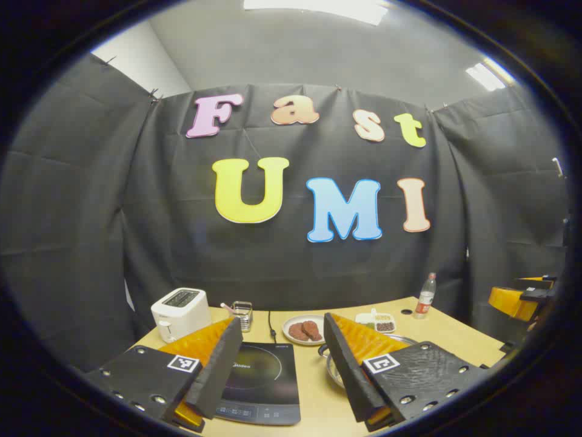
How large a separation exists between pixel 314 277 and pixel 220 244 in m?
0.463

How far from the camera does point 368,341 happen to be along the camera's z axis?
9.3cm

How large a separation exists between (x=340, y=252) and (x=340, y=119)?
78.7 centimetres

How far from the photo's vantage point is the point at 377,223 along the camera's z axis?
88.7cm

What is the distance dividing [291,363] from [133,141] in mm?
1388

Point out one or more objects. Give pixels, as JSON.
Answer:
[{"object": "black induction cooktop", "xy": [261, 381]}]

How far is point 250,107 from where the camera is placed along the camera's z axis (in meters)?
0.875

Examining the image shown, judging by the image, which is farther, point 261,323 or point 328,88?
point 328,88

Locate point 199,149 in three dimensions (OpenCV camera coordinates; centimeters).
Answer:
(-45.7, -39.9, 84.4)

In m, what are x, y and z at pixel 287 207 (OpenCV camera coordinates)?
(-0.017, -0.057, 0.858)

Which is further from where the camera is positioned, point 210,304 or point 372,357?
point 210,304

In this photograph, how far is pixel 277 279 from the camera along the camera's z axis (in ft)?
2.753

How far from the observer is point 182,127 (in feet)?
2.769

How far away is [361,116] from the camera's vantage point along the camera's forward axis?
91.7 centimetres

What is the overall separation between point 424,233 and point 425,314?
0.516 meters

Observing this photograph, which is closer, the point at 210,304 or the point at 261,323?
the point at 261,323

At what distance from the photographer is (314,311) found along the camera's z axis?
0.806 meters

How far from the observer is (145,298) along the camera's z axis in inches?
29.60
